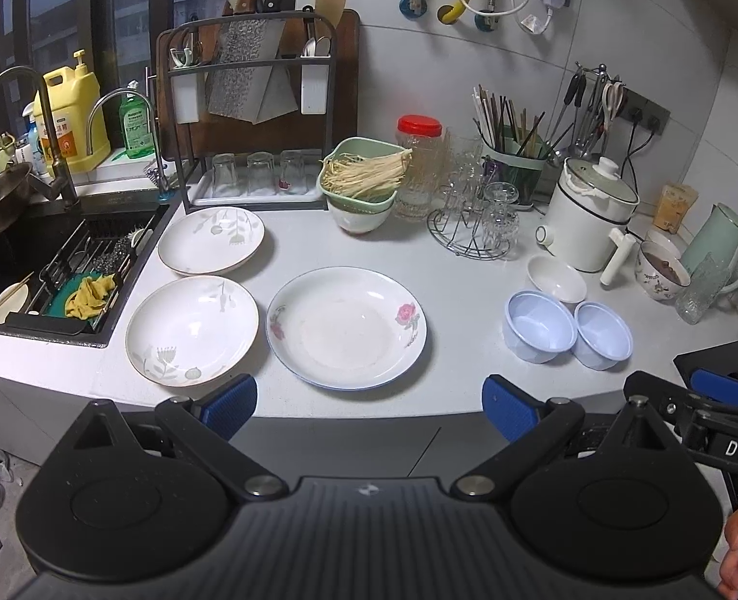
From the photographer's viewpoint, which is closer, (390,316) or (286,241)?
(390,316)

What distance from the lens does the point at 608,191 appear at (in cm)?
52.7

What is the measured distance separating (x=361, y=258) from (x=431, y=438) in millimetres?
307

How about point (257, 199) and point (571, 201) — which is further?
point (257, 199)

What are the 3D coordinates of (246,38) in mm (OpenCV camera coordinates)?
(-197, -415, 442)

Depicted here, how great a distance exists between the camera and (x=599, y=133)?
0.638m

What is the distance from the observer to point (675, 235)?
894 millimetres

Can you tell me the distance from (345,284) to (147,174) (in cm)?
56.5

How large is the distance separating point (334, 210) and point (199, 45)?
38.8cm

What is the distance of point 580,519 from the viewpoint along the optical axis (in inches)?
1.79

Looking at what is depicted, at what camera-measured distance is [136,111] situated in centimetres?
65.1

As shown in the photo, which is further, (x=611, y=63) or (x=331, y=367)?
(x=611, y=63)

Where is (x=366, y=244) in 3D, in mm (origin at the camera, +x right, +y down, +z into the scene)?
(-5, -97, 628)

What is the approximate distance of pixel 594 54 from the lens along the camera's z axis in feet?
1.934

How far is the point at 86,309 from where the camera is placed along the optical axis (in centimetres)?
52.8

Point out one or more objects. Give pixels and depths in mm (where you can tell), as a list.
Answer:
- small white bowl (556,279): 590 mm
- rose-patterned plate (347,326): 485 mm
- wire stand (472,222)
- leaf-patterned plate (193,331): 452 mm
- dish rack (255,135): 644 mm
- sink (57,260)

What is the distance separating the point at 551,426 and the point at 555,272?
23.19 inches

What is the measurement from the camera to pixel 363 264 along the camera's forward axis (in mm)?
589
